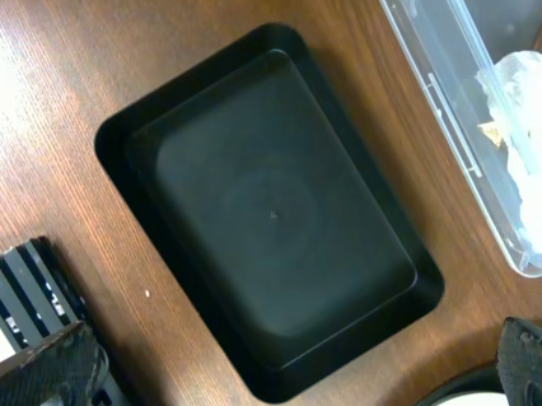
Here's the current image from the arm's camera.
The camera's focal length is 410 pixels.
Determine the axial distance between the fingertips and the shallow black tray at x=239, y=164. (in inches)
10.6

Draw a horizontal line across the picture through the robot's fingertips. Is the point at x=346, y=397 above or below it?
below

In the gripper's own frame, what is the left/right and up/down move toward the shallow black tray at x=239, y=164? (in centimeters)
left 5.5, down 6.3

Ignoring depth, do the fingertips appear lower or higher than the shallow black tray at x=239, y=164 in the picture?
lower

